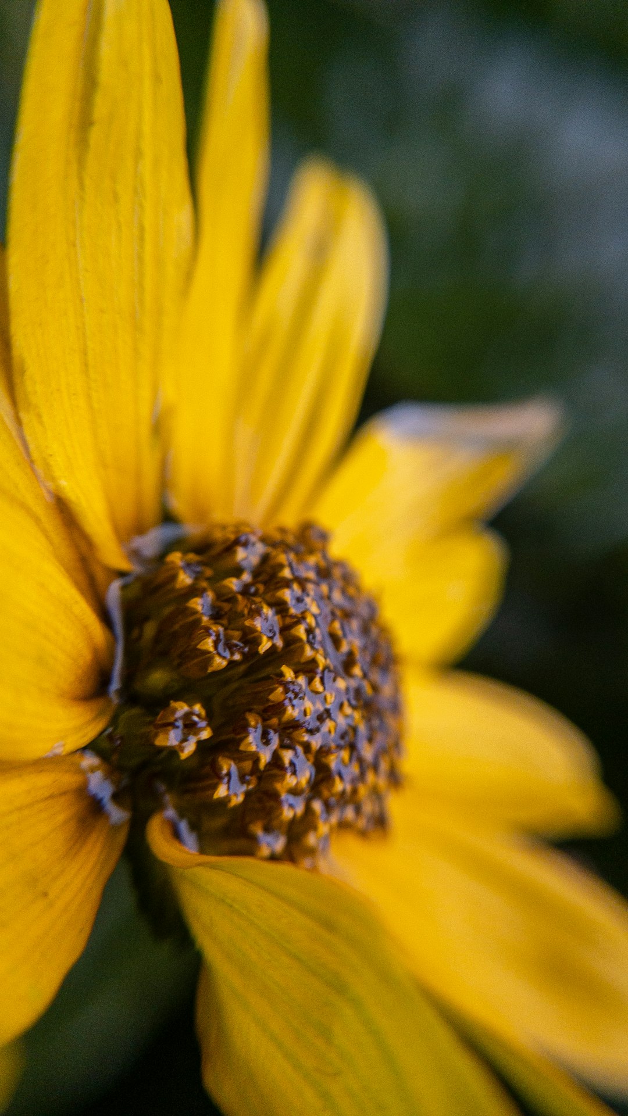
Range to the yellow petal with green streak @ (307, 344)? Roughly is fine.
7 centimeters.
